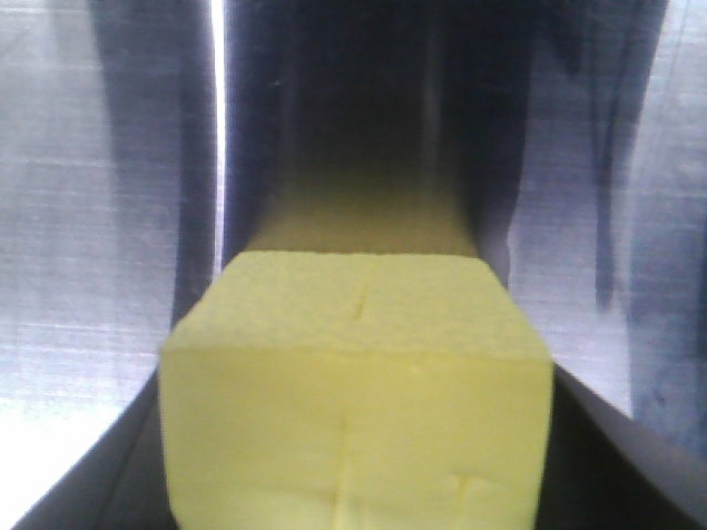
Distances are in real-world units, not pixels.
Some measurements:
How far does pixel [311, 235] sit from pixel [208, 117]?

3.7 cm

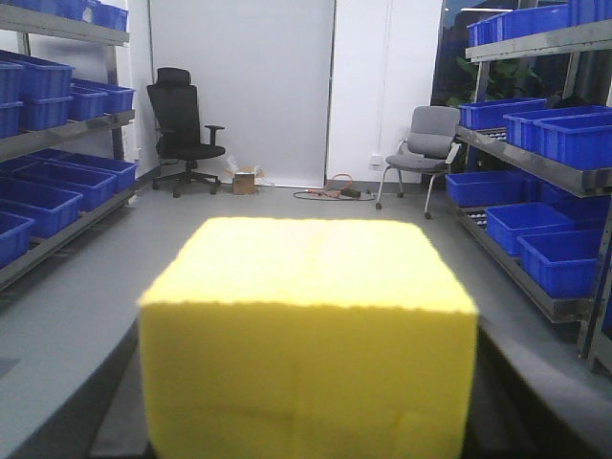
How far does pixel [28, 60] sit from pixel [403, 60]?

270.6 cm

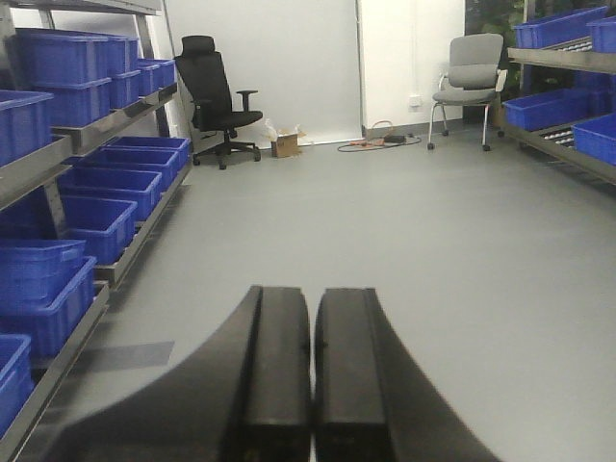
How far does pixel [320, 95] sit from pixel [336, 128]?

33.3 cm

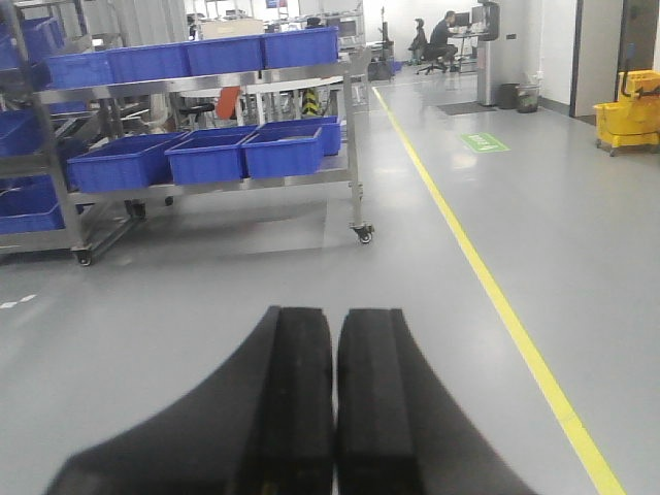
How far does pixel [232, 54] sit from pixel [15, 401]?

161.5 cm

